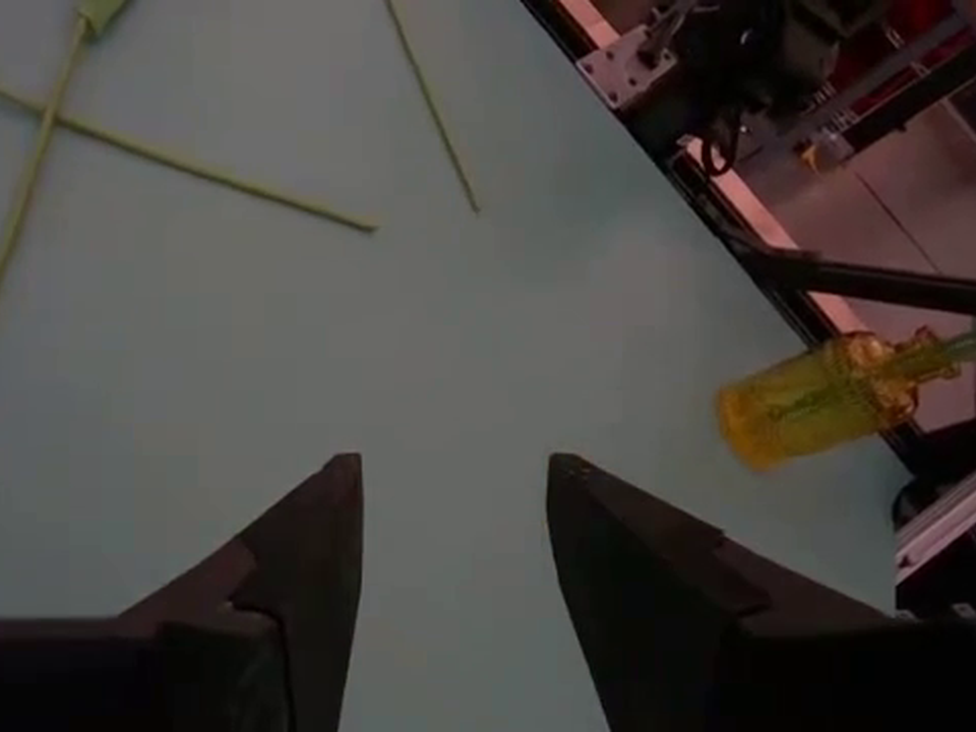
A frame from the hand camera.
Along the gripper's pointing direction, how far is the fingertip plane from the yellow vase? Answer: 28.9 cm from the fingertips.
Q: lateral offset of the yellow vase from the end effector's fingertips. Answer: Roughly 26.5 cm to the right for the yellow vase.
